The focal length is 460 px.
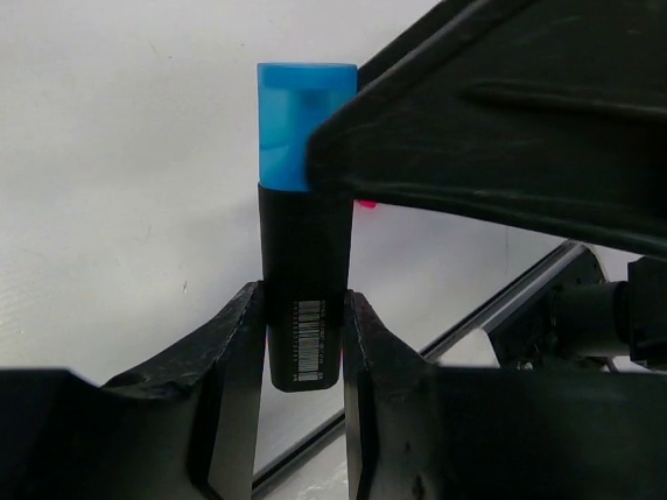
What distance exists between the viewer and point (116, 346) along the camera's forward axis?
0.220 m

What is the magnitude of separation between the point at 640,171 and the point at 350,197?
0.181ft

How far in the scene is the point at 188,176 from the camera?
258mm

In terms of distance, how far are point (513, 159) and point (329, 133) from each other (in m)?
0.036

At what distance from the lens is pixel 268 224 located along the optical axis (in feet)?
0.423

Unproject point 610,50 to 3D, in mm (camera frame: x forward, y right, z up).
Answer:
(81, 49, 35)

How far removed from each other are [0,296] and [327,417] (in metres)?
0.185

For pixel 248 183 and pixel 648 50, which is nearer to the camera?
pixel 648 50

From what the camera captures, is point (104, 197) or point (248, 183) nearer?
point (104, 197)

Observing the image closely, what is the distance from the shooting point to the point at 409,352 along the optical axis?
0.093 meters

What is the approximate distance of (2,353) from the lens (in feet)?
0.637

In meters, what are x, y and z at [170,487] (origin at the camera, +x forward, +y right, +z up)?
(0.062, -0.022, -0.033)

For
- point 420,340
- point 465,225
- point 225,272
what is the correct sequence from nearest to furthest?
point 225,272
point 420,340
point 465,225

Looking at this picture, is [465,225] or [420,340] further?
[465,225]

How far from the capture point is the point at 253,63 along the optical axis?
299mm

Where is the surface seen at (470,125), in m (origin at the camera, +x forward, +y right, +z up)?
(0.088, 0.026, 0.024)

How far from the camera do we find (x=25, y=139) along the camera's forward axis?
0.704ft

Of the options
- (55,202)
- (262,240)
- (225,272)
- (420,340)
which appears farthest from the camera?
(420,340)

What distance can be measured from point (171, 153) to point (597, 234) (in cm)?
22.5

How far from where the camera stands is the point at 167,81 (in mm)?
262

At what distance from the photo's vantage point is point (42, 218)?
21.2 cm

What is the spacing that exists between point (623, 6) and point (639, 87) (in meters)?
0.014

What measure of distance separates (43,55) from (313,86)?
0.621ft
